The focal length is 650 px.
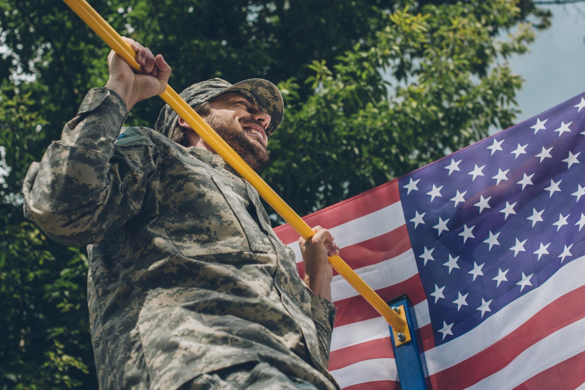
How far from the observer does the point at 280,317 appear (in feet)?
5.98

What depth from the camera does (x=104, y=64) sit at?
6789 mm

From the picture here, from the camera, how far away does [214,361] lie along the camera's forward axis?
1562mm

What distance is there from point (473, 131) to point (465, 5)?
7.13 ft

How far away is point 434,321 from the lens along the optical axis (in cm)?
323

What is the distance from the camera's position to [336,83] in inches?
263

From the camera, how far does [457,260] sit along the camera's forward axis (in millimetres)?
3348

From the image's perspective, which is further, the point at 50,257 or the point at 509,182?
the point at 50,257

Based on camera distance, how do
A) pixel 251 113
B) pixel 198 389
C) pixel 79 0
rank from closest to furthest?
pixel 198 389 → pixel 79 0 → pixel 251 113

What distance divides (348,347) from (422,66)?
482cm

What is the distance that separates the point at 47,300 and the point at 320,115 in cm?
327

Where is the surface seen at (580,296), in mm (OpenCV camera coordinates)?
(1253, 441, 2846)

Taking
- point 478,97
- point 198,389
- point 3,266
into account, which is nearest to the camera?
point 198,389

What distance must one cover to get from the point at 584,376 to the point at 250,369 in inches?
66.4

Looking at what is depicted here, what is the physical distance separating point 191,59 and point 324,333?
5.22 metres

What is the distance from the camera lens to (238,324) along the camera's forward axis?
170 cm

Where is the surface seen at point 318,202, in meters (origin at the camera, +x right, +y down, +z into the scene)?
(0.28, 0.08, 6.98)

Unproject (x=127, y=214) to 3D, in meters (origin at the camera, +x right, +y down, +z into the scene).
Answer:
(-0.47, 0.06, 1.86)

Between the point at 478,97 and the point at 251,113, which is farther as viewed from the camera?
the point at 478,97

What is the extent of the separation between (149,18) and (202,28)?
88 cm

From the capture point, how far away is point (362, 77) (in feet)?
22.4

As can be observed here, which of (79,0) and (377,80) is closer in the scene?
(79,0)

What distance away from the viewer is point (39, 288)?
659 cm
